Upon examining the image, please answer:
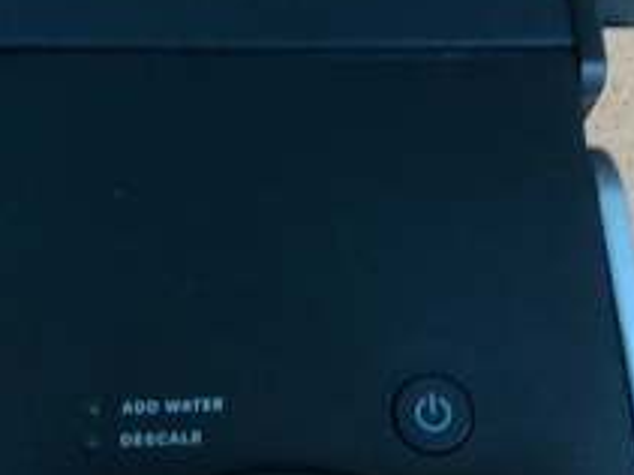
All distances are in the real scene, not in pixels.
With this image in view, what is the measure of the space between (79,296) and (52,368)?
1.2 cm

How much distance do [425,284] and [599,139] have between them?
39.3 cm

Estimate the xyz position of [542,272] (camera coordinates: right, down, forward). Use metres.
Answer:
(0.036, 0.006, 0.146)

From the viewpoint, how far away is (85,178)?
15.0 cm

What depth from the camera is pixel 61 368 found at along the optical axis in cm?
13.8

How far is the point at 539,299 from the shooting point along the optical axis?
0.144 m

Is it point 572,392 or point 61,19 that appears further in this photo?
point 61,19

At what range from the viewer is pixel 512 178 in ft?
0.500

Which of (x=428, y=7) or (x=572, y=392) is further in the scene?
(x=428, y=7)

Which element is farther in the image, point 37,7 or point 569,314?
point 37,7

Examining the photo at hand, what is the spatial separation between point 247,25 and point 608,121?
15.40 inches

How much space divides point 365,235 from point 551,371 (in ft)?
0.118

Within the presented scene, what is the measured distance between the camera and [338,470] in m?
0.132

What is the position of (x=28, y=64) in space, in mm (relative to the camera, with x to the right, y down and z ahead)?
(-49, -29, 159)

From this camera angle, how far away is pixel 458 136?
155 millimetres

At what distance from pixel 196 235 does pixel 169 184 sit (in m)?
0.010

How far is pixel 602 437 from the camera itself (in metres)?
0.135

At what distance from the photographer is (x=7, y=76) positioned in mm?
158

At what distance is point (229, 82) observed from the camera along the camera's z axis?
159 millimetres

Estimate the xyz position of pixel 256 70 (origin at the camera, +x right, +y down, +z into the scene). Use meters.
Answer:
(-0.010, -0.029, 0.160)
